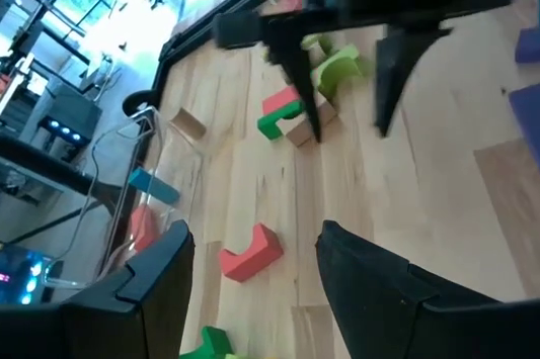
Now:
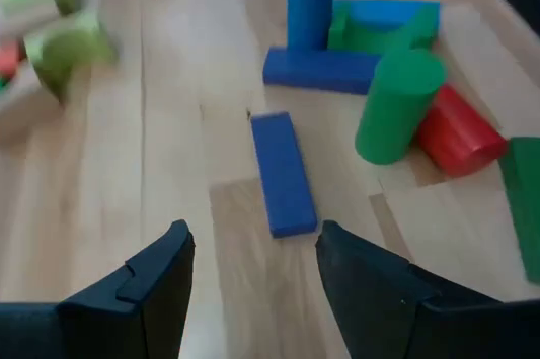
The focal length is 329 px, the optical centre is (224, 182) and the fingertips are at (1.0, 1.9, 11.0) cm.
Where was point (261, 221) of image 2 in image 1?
[530, 170]
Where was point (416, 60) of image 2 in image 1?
out of view
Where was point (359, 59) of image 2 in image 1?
out of view
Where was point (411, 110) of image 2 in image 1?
out of view
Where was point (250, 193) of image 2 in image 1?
[516, 151]
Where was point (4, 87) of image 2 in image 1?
[301, 107]
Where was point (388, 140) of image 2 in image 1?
out of view
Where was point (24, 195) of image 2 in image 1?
[325, 173]
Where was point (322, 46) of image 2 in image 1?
out of view
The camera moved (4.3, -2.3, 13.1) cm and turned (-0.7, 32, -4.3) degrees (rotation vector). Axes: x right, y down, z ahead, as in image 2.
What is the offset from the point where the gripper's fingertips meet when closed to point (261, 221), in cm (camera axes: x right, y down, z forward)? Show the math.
Match in image 1: (530, 170)
Lens distortion: small
Corrected for the turn = (530, 170) rotated by (0.7, -32, 4.3) degrees = (288, 181)
Parallax in y = 181 − 221 = -40 px
Pixels from centre = 181 − 182 = -1 px
Depth = (focal length × move down − pixels from centre × move ahead) ÷ parallax = (329 × (-2.3) − (-1) × 13.1) ÷ (-40) = (-756.7 − (-13.1)) ÷ (-40) = -743.6 ÷ (-40) = 18.6 cm
Right of the camera = (x − centre x) × depth ÷ focal length = (261 − 224) × 18.6 ÷ 329 = 2.1 cm
Down from the camera = (y − centre y) × depth ÷ focal length = (221 − 182) × 18.6 ÷ 329 = 2.2 cm
From the fingertips = (right, down, depth) − fingertips = (2.1, 2.2, 18.6) − (1.0, 1.9, 11.0) = (1.1, 0.3, 7.6) cm
Between the fingers? no
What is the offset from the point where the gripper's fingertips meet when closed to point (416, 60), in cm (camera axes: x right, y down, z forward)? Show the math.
Match in image 1: out of view, so can't triangulate
Depth by eye ≈ 14.9 cm
Right of the camera = (x − centre x) × depth ÷ focal length = (416 − 224) × 14.9 ÷ 329 = 8.7 cm
Down from the camera = (y − centre y) × depth ÷ focal length = (60 − 182) × 14.9 ÷ 329 = -5.5 cm
From the fingertips = (right, down, depth) − fingertips = (8.7, -5.5, 14.9) − (1.0, 1.9, 11.0) = (7.7, -7.4, 3.9) cm
Between the fingers? no
